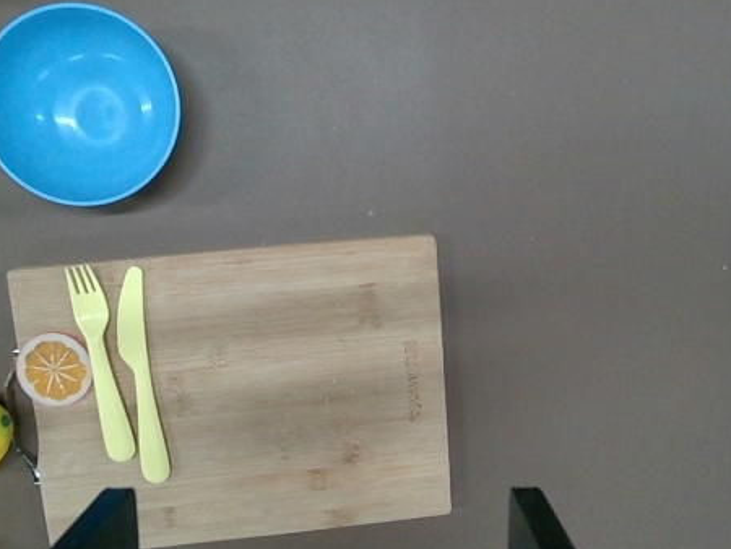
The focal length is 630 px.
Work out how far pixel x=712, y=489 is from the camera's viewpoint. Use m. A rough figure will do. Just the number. 0.57
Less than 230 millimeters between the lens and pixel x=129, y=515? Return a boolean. True
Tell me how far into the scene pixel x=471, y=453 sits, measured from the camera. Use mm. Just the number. 541
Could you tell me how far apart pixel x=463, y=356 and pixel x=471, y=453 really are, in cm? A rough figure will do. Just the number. 9
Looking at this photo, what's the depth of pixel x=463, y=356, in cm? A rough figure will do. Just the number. 53
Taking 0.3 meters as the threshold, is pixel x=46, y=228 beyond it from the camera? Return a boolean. True
